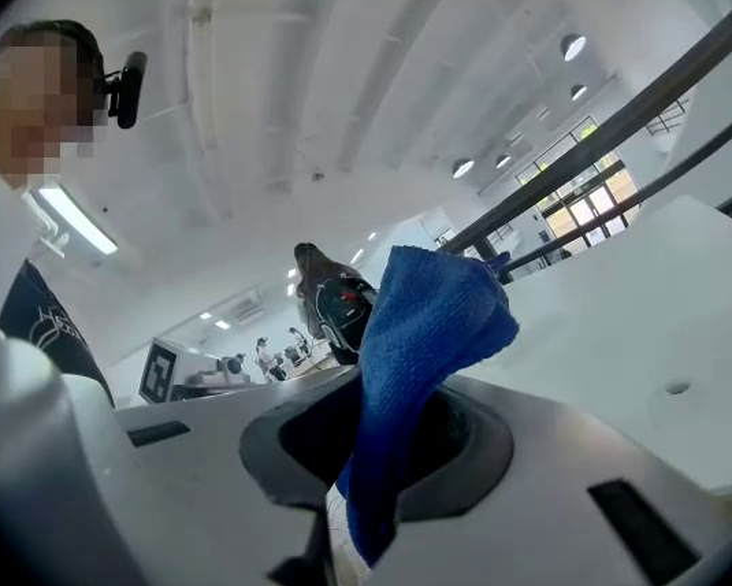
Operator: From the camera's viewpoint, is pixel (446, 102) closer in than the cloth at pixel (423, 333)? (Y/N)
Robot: N
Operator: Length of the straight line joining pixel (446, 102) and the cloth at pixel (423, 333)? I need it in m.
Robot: about 4.53 meters
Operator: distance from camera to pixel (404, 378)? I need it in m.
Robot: about 0.08 meters
